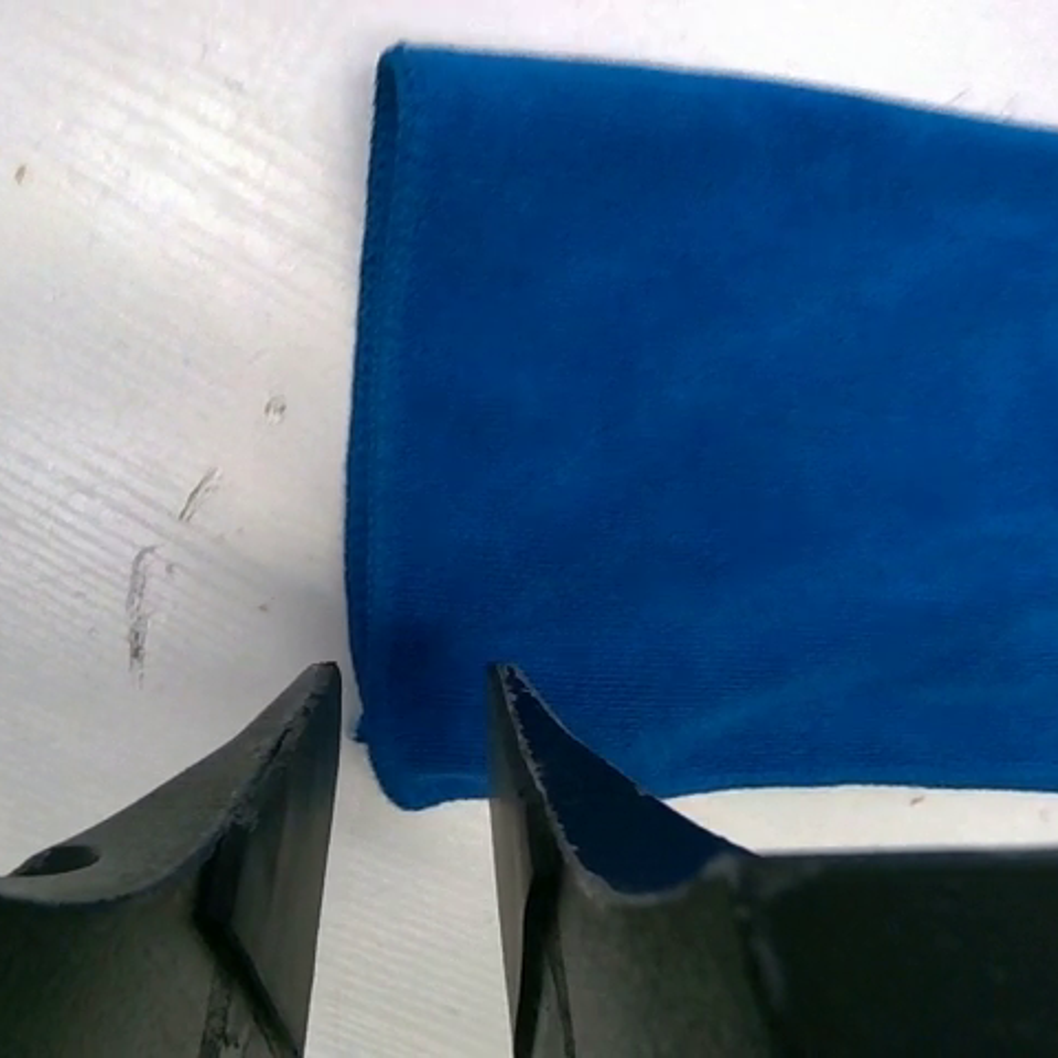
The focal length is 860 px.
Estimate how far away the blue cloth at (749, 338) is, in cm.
18.2
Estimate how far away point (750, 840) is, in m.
0.199
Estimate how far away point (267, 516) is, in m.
0.171
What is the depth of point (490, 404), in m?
0.172
